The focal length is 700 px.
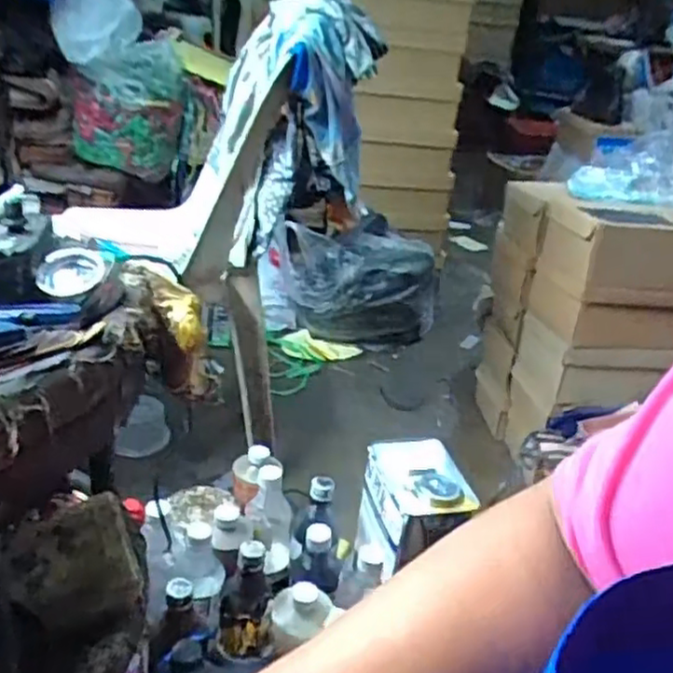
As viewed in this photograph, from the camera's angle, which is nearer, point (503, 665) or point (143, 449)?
point (503, 665)

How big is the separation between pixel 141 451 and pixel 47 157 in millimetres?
882

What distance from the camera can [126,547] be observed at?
23.99 inches

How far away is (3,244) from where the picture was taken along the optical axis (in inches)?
19.60

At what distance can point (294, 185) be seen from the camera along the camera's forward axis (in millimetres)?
1013

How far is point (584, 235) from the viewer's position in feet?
3.496

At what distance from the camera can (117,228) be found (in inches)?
47.28

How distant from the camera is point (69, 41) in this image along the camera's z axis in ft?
5.250

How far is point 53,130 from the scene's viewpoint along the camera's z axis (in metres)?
1.722

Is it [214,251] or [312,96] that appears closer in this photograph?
[312,96]

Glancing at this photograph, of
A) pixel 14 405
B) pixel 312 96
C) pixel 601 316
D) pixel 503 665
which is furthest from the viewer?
pixel 601 316

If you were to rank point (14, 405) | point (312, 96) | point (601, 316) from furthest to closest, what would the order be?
point (601, 316)
point (312, 96)
point (14, 405)

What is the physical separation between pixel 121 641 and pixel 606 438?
0.452m

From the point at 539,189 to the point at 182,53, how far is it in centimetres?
99.1

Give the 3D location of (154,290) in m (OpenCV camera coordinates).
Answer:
(-0.146, -0.037, 0.558)

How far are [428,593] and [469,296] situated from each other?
187.8cm

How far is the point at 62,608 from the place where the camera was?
1.886 feet

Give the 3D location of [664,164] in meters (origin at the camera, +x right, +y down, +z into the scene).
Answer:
(0.641, -0.336, 1.367)

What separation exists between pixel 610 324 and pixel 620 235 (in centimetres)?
15.1

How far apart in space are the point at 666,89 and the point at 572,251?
4.613 ft

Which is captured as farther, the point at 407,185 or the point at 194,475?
the point at 407,185

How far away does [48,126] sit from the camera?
5.596ft

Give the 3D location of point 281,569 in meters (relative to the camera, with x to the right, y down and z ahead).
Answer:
(-0.081, 0.341, 1.020)
